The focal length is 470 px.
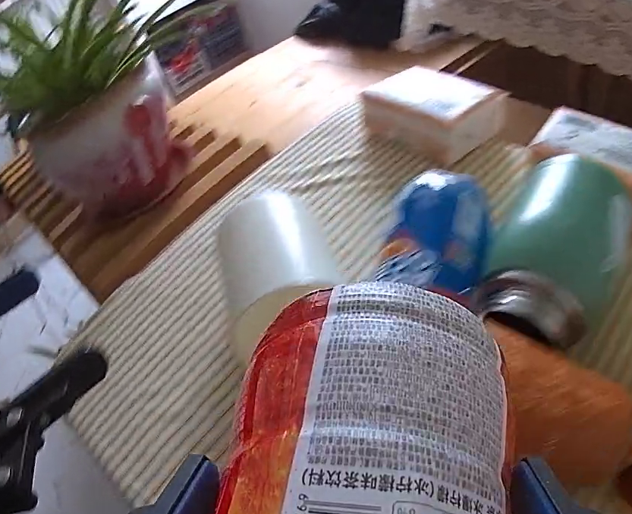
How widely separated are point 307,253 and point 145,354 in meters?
0.160

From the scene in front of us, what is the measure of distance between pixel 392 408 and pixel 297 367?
0.084ft

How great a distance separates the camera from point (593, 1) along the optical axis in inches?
28.19

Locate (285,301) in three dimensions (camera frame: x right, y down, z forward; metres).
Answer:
(-0.016, 0.023, 0.245)

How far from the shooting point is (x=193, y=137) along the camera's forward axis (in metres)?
0.589

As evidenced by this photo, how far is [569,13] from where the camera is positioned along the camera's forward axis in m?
0.775

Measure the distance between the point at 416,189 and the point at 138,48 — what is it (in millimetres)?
343

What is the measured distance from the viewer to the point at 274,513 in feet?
0.263

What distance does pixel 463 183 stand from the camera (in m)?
0.278

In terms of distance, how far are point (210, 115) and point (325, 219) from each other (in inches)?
42.12

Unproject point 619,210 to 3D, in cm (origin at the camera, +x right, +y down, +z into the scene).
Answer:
(17.6, -3.4, 23.4)

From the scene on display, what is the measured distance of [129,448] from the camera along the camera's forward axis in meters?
0.277

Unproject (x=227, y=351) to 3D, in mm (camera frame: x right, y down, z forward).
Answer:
(-61, 63, 312)

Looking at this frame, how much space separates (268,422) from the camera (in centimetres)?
9.9

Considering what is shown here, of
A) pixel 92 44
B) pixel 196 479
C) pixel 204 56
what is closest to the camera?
pixel 196 479

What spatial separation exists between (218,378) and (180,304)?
8.2 cm

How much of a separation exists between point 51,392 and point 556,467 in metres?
0.224

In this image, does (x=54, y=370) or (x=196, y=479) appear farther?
(x=54, y=370)

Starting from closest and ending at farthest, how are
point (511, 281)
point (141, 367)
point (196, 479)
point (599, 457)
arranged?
point (196, 479) → point (599, 457) → point (511, 281) → point (141, 367)

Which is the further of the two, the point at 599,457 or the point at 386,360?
the point at 599,457

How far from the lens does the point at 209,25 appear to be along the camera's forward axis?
8.042 ft

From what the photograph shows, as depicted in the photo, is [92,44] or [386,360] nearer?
[386,360]

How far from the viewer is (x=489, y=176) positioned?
0.371 metres
